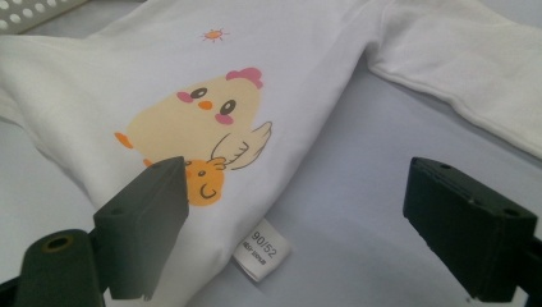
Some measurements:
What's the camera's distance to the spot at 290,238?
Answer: 13.4 cm, roughly.
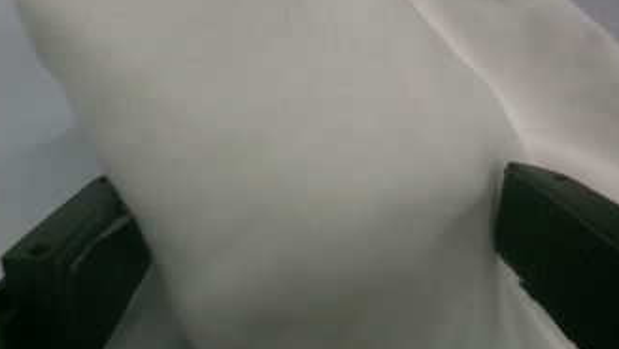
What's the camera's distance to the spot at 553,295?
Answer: 8.2 cm, roughly.
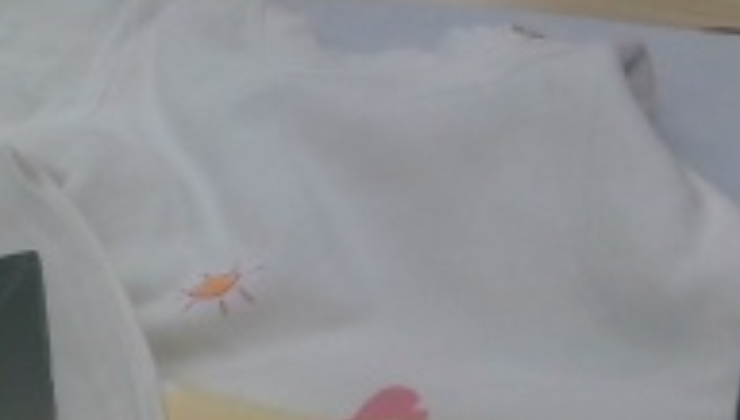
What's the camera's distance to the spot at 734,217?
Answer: 18.2 cm, roughly.
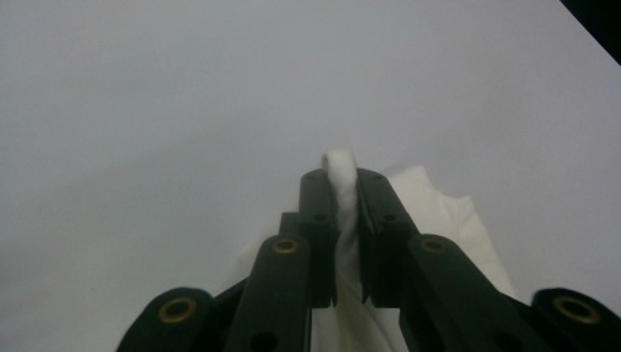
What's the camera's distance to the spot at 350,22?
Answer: 29.0 cm, roughly.
